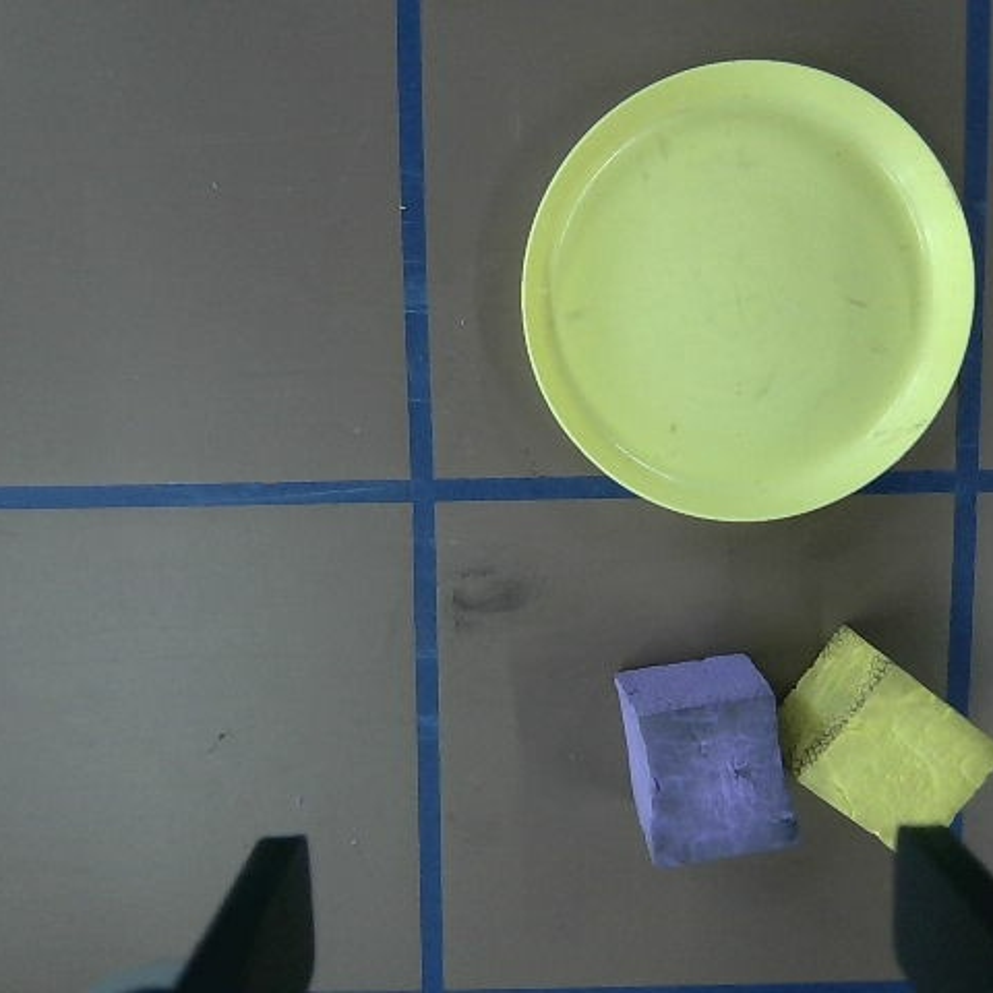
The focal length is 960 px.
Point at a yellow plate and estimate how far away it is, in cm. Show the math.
Pixel: (747, 286)
Edges: (748, 61), (748, 522)
Apparent size = 522 - 61 = 461 px
Real size ≈ 18.5 cm
Depth = focal length · real size / apparent size = 960 · 18.5 / 461 = 38.5 cm
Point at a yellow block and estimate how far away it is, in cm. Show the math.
Pixel: (888, 739)
Edges: (833, 808), (926, 686)
Apparent size = √((926 - 833)² + (808 - 686)²) = 153 px
Real size ≈ 5.9 cm
Depth = focal length · real size / apparent size = 960 · 5.9 / 153 = 37.0 cm
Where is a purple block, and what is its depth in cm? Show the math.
Pixel: (706, 758)
Edges: (690, 661), (722, 857)
Apparent size = √((722 - 690)² + (857 - 661)²) = 199 px
Real size ≈ 8.1 cm
Depth = focal length · real size / apparent size = 960 · 8.1 / 199 = 39.1 cm
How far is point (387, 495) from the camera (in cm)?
41.6
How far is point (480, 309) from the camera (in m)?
0.407
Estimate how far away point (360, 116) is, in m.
0.397
